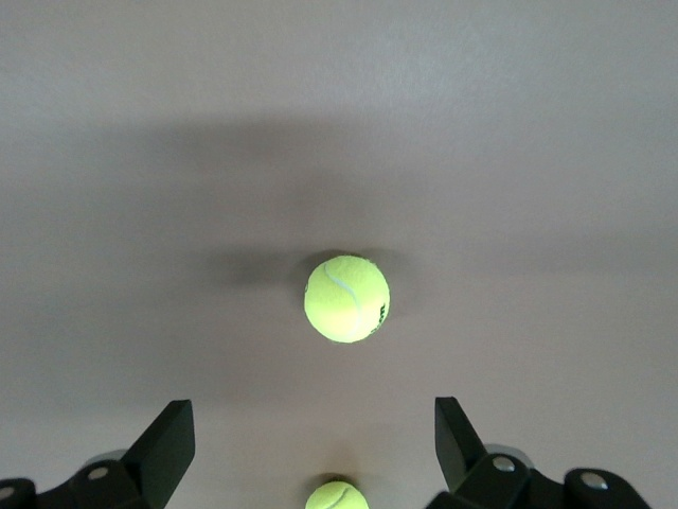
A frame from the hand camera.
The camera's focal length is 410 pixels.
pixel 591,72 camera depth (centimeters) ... 29.4
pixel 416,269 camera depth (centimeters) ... 34.8
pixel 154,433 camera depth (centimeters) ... 12.4
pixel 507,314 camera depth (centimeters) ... 36.2
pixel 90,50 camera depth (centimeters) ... 29.0
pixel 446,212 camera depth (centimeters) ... 33.1
